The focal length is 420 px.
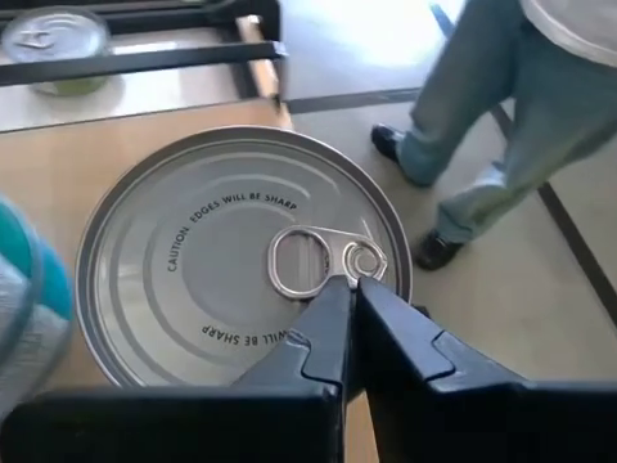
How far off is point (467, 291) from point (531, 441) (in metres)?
1.265

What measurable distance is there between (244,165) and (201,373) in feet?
0.192

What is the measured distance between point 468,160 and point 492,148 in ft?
0.401

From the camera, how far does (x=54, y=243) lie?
0.535ft

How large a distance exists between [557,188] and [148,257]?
5.270 ft

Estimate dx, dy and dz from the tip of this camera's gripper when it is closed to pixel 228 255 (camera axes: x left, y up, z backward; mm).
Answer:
(35, 12, -5)

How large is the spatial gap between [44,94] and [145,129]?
262 millimetres

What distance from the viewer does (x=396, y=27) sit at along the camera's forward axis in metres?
1.694

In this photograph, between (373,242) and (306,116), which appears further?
(306,116)

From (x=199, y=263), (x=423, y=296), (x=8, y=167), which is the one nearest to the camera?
(x=199, y=263)

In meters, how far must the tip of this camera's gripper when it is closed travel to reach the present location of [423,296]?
1.136

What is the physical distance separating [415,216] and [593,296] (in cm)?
59.7

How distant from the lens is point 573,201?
1406 mm

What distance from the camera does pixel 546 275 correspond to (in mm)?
1264

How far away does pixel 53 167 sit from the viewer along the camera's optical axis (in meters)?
0.179

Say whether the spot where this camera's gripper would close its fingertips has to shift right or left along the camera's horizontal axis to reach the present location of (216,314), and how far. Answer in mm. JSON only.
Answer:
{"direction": "left", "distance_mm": 37}

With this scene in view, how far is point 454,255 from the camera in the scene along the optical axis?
3.850 feet

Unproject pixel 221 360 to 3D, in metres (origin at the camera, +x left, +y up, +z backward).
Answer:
(0.021, -0.032, -0.104)

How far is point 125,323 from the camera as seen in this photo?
0.346 feet

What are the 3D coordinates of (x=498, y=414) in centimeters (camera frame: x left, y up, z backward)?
(-1.9, -1.8, -4.1)

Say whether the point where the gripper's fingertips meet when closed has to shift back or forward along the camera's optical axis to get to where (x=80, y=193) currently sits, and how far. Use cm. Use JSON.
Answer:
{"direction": "forward", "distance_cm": 6.5}

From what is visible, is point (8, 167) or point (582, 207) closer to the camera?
point (8, 167)

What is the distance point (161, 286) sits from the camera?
11.0 centimetres

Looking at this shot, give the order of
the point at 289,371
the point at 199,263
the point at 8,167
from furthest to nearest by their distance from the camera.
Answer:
the point at 8,167 > the point at 199,263 > the point at 289,371

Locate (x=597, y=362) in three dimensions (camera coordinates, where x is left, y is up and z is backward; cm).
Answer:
(-81.9, -37.0, -115.1)

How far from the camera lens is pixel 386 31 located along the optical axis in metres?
1.679

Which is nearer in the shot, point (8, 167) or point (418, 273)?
point (8, 167)
